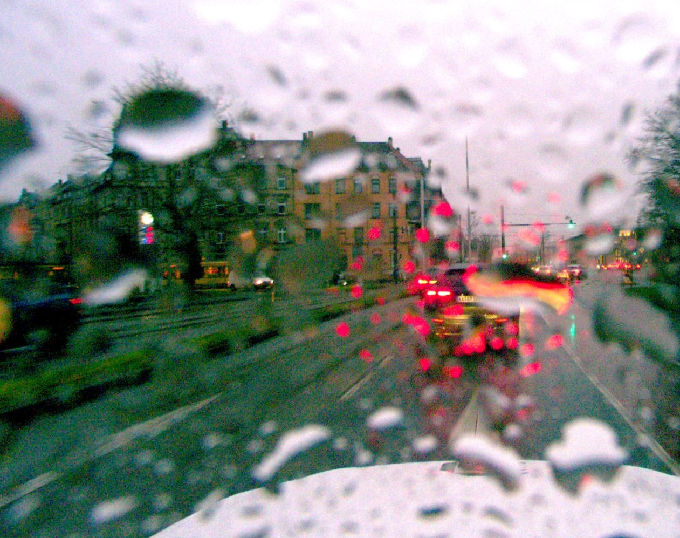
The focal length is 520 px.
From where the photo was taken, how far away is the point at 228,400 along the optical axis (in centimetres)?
705

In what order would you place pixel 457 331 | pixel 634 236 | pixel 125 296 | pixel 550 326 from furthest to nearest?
pixel 125 296 → pixel 634 236 → pixel 457 331 → pixel 550 326

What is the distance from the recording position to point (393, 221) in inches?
2866

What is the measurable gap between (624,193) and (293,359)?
24.9 m

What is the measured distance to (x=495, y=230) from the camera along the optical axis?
899 centimetres

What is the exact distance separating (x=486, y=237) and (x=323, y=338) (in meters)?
4.80

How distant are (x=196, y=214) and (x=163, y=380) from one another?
34.1 meters

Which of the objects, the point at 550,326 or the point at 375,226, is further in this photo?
the point at 375,226

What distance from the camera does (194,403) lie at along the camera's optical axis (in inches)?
274

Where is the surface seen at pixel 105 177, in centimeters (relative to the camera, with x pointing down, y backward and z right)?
(-586, -3889, -1440)

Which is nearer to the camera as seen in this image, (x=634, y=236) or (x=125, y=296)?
(x=634, y=236)

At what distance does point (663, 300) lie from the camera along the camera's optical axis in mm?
18105

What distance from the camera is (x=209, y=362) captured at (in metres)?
9.85

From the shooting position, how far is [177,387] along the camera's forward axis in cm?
795

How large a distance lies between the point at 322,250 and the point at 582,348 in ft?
214

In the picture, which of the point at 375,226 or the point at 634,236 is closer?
the point at 634,236

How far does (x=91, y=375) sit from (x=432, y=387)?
495cm

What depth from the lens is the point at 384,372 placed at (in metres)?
8.16

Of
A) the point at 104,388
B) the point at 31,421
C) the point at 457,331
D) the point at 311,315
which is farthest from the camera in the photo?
the point at 311,315

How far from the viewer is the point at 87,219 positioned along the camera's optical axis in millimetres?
42528

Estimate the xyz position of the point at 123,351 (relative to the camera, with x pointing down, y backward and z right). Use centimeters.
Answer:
(123, -915, -313)

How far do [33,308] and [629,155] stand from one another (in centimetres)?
2465

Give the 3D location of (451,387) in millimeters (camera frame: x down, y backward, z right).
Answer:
(2032, -8965, 1952)
